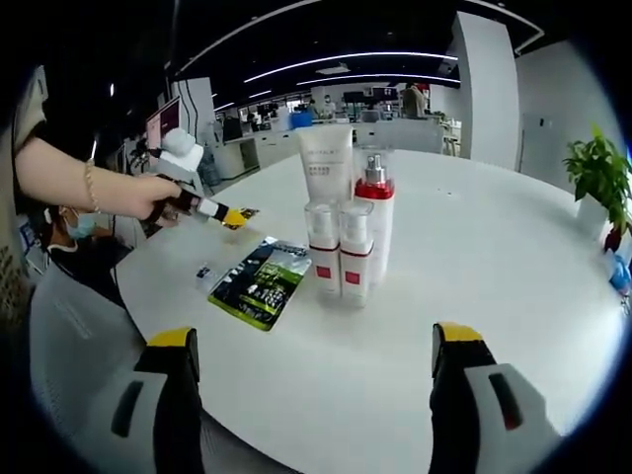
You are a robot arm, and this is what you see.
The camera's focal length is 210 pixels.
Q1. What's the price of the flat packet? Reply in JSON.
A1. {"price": null, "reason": "can't tell from the photo"}

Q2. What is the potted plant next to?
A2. The white wall

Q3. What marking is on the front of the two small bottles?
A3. Each has a small red square on its front.

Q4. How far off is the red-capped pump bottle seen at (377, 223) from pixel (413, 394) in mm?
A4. ~171 millimetres

